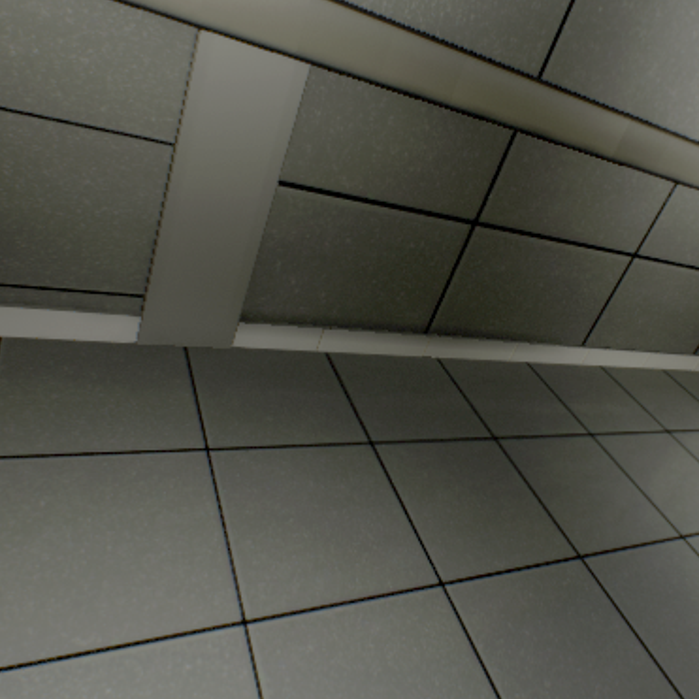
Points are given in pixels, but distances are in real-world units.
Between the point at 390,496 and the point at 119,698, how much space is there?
2.65 ft

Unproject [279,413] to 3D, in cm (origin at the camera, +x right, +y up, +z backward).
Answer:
(-20, -19, -192)

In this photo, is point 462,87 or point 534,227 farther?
point 534,227

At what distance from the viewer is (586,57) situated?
1.89m

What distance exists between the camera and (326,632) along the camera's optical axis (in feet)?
4.50

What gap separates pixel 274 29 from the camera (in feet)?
4.96

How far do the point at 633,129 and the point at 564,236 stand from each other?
487 mm

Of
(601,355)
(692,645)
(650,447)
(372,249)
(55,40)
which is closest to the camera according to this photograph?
(55,40)

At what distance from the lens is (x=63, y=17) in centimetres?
142

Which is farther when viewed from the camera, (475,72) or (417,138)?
(417,138)

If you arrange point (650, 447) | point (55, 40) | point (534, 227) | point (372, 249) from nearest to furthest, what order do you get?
point (55, 40), point (372, 249), point (534, 227), point (650, 447)

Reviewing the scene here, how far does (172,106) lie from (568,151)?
53.9 inches

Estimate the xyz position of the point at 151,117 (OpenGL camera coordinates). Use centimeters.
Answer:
(-51, 62, -161)

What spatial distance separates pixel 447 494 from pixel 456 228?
3.08 ft

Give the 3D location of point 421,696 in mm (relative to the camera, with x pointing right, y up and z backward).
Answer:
(159, -712, -1311)

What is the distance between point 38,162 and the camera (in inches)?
63.1

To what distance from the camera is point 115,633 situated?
1257mm

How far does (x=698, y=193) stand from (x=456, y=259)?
120 centimetres

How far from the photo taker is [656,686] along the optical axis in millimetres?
1484

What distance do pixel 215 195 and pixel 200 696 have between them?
48.1 inches

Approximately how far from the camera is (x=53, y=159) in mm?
1606

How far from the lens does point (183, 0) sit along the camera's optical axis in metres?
1.42

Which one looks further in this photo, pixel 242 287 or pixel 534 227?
pixel 534 227
